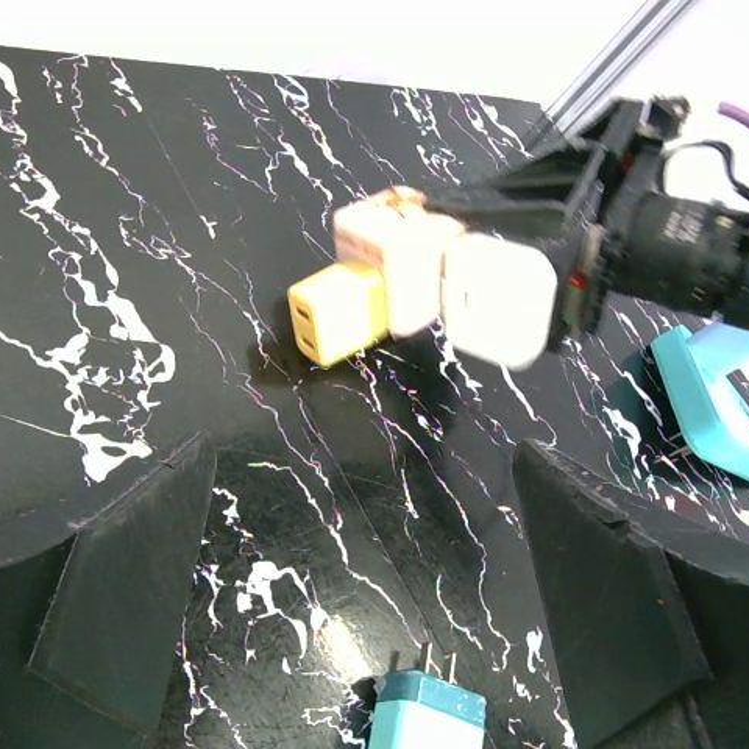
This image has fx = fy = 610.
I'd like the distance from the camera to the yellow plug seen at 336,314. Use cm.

30.0

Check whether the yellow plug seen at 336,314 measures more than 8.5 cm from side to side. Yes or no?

no

